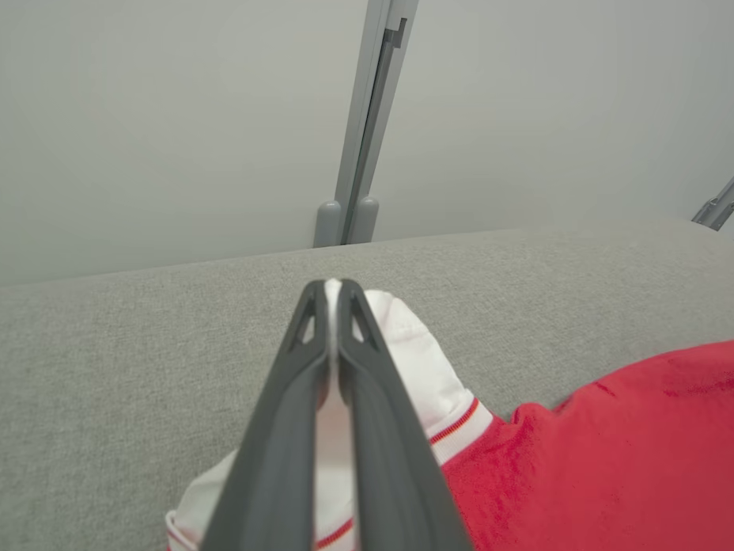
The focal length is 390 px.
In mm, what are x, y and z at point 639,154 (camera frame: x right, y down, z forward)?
(567, -252, 822)

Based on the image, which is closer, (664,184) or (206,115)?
(206,115)

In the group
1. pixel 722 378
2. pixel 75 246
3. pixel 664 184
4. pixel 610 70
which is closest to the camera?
pixel 722 378

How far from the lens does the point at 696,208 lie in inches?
42.27

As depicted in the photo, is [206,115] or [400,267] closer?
[400,267]

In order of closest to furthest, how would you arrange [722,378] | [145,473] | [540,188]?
[145,473] < [722,378] < [540,188]

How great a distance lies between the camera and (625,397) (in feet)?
0.80

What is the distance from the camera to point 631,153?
810mm

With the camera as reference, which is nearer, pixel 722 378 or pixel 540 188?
pixel 722 378

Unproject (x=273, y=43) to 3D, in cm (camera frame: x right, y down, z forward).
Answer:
(-10.7, -26.6, 43.1)

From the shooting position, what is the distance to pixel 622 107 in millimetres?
710

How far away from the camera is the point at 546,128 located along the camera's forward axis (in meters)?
0.68

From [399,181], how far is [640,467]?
0.52 metres

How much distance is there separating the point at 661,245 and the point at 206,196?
562mm

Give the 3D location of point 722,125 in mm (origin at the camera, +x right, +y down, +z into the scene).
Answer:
(777, -328, 852)

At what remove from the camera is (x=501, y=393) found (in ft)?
0.79

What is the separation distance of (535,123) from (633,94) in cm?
20.1

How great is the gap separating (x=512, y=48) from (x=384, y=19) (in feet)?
0.67

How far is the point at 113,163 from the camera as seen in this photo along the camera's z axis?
45.3 centimetres

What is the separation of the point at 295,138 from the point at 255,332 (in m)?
0.35

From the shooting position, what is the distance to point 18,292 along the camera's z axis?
0.25 meters

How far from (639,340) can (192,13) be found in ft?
1.67

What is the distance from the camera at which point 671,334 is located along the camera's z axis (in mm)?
313
